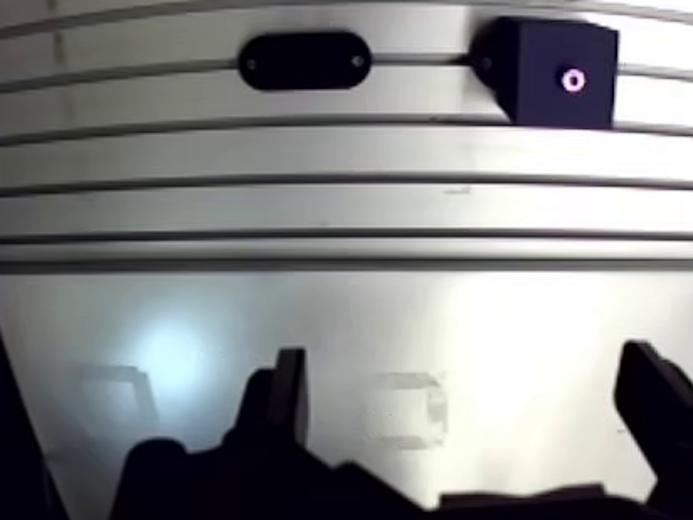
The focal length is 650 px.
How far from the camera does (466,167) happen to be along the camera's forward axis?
527 mm

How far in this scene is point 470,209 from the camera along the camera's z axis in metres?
0.543

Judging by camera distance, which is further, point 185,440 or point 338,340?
point 185,440

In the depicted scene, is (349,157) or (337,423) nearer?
(349,157)

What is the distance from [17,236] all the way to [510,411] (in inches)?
20.47

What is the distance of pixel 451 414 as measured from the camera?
0.625 meters

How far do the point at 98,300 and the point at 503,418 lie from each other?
415mm

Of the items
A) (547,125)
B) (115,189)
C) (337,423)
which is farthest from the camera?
(337,423)

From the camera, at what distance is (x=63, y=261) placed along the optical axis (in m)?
0.581

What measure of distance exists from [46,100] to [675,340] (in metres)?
0.635

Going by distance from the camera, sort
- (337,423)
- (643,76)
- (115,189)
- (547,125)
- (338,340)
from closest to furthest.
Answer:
(547,125) → (643,76) → (115,189) → (338,340) → (337,423)

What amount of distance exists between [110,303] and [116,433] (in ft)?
0.538

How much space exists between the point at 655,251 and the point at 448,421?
0.864 feet

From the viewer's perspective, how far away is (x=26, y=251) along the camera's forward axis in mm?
580

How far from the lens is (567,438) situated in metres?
0.634

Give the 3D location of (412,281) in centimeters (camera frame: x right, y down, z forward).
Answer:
(5.8, 1.9, 56.1)

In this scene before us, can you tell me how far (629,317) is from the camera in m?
0.574

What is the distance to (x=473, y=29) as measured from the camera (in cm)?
47.9

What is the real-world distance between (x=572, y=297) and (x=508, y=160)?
0.142 m

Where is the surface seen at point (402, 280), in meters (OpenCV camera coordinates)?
(0.049, 0.017, 0.560)

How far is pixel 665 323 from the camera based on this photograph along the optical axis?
0.570m

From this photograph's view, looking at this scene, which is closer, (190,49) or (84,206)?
(190,49)

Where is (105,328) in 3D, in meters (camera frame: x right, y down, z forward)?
(-0.235, 0.066, 0.597)
